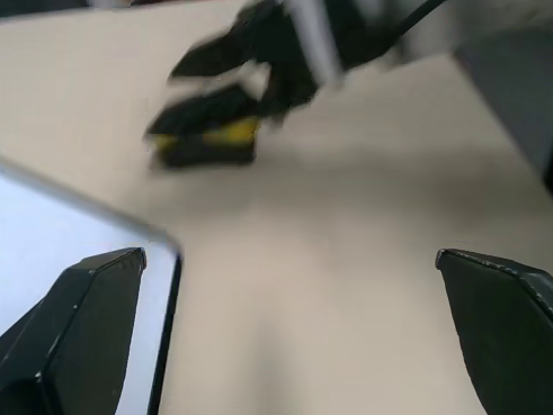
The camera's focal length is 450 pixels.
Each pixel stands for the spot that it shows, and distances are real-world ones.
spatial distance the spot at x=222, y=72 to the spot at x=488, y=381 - 27.3 cm
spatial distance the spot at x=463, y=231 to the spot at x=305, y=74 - 13.0 cm
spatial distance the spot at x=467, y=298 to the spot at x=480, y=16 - 19.5 cm
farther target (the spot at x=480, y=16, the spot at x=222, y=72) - the spot at x=222, y=72
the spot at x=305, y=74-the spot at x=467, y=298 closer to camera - the spot at x=467, y=298
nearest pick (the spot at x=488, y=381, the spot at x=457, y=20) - the spot at x=488, y=381
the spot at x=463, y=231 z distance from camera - 26.7 cm
